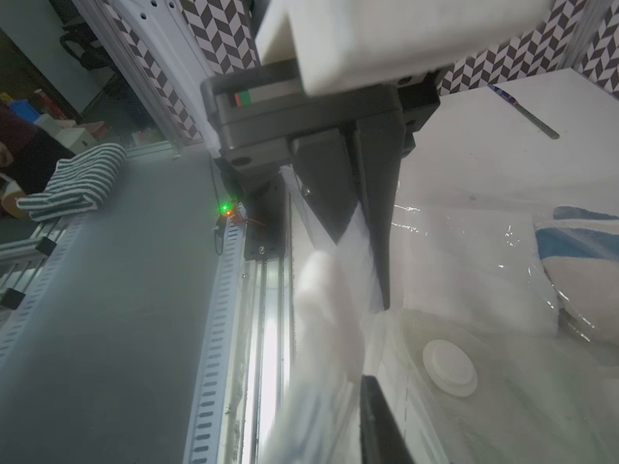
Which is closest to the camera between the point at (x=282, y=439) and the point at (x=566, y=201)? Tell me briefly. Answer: The point at (x=282, y=439) is nearer the lens.
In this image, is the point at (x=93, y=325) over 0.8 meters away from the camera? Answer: no
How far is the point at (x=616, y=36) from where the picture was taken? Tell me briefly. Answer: The point at (x=616, y=36) sits about 0.529 meters away.
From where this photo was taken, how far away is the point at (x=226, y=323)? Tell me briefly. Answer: Close to 0.382 meters.
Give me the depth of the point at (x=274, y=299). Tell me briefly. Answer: Looks like 0.392 meters.
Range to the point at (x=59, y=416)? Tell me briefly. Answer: I'd estimate 0.346 meters.
